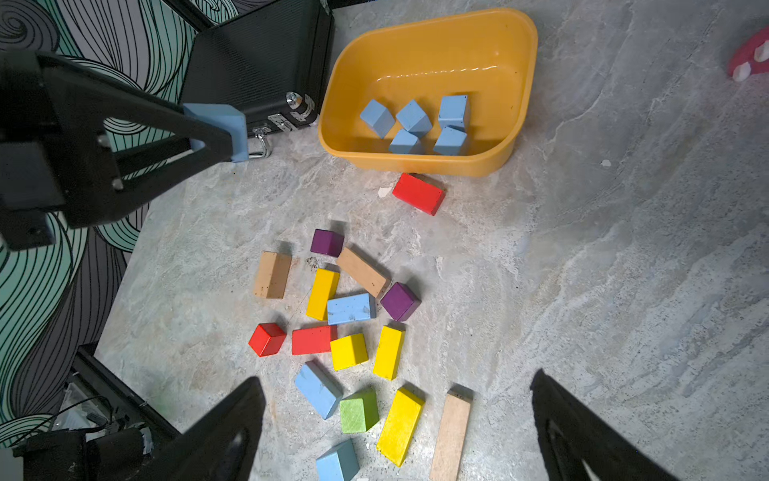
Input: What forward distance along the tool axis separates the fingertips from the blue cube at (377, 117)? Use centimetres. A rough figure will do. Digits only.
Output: 32
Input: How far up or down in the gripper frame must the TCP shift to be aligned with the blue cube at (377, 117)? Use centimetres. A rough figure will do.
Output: up: 6
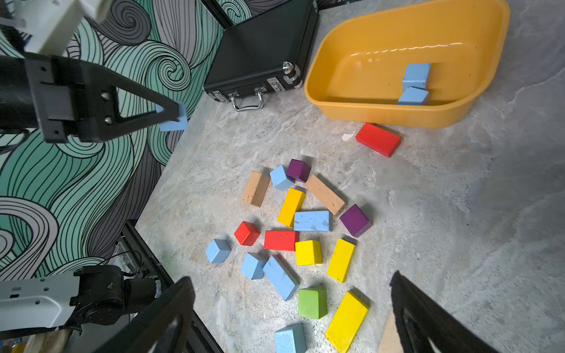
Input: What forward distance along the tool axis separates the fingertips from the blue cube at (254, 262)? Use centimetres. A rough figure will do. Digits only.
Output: 17
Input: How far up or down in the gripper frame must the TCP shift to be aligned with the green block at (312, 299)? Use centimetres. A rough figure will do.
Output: down: 17
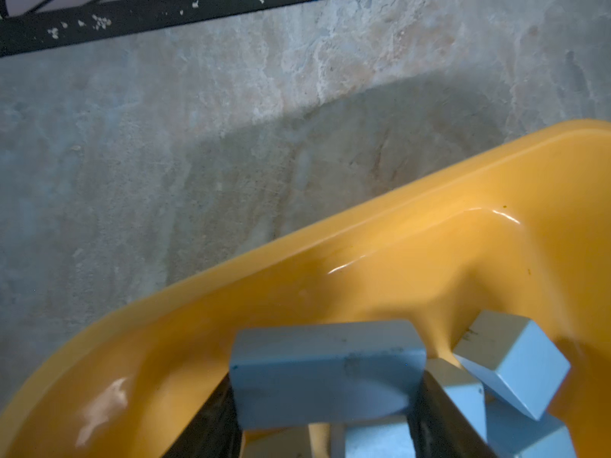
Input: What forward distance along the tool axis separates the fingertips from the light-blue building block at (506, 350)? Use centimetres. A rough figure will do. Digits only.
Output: 2
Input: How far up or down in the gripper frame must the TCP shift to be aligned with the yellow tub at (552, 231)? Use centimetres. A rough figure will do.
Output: up: 2
